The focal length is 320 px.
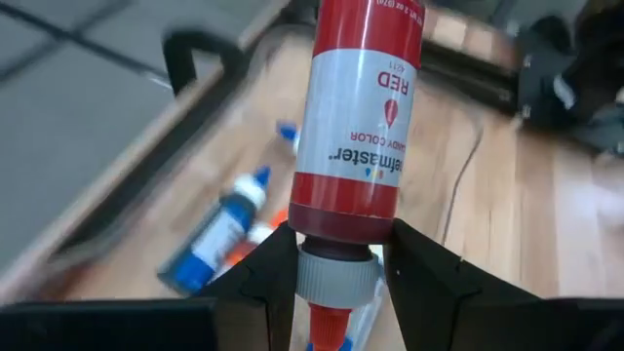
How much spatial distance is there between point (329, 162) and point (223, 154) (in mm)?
238

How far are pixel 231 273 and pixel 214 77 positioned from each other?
0.321 meters

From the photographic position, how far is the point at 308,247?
0.097 m

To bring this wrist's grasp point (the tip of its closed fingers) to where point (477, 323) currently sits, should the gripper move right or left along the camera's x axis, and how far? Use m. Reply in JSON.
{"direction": "right", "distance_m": 0.018}

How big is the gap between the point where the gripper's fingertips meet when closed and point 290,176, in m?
0.202

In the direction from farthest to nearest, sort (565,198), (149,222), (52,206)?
1. (52,206)
2. (565,198)
3. (149,222)

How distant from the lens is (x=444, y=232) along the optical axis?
0.977 ft

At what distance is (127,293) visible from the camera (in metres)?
0.232

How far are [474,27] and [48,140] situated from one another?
155.5cm

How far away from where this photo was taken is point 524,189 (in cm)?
34.0

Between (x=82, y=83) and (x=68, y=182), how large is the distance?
0.578 metres

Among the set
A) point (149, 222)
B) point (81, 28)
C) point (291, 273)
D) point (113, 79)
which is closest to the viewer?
point (291, 273)

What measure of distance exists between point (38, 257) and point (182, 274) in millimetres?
118

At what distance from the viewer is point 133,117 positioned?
1.406m

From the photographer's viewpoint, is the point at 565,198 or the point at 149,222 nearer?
the point at 149,222

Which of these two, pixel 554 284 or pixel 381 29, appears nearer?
pixel 381 29

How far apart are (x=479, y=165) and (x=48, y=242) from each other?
409 mm

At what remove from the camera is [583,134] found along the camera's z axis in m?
0.363

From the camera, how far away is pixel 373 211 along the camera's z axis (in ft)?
0.307

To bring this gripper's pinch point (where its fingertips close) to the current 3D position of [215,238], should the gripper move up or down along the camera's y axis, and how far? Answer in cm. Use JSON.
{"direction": "down", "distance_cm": 2.4}

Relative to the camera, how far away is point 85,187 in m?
1.181

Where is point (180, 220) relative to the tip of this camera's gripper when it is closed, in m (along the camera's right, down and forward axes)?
(-0.124, 0.017, 0.159)

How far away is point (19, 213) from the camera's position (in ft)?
3.602

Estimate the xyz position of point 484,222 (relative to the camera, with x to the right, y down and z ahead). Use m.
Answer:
(0.168, 0.044, 0.309)

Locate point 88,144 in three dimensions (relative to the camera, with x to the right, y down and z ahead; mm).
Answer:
(-936, -140, 1295)

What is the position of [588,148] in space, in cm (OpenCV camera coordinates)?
(33.5, -3.7, 38.1)
